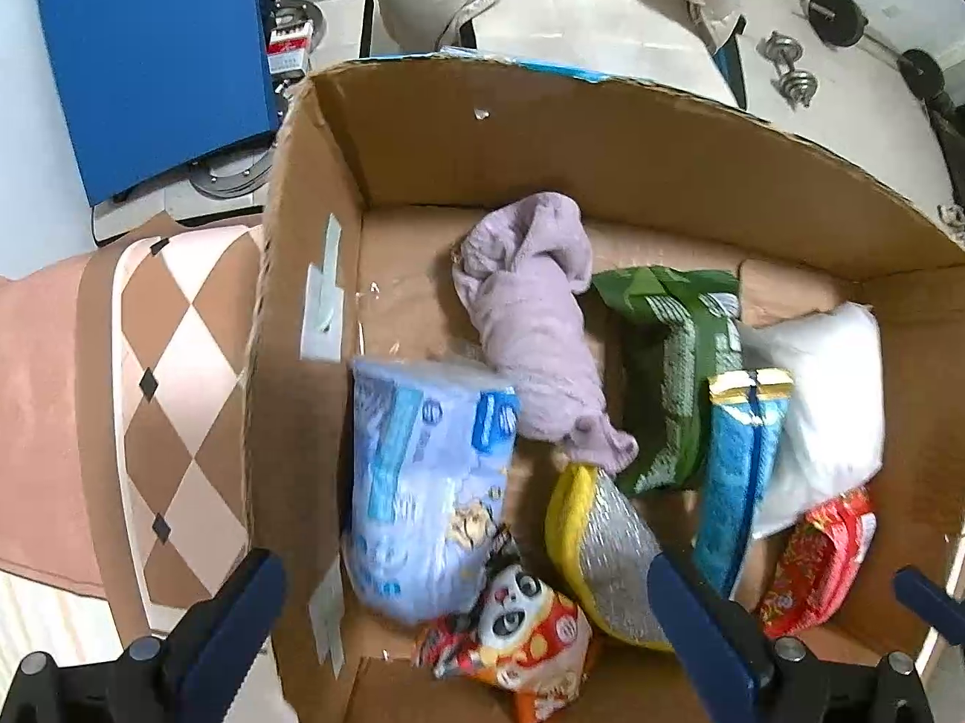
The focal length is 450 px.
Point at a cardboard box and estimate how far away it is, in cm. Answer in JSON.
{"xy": [401, 148], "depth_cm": 14.1}
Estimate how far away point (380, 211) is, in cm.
19.3
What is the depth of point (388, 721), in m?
0.171
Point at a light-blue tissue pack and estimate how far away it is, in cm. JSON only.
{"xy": [433, 426], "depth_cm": 15.1}
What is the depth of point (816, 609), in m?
0.187
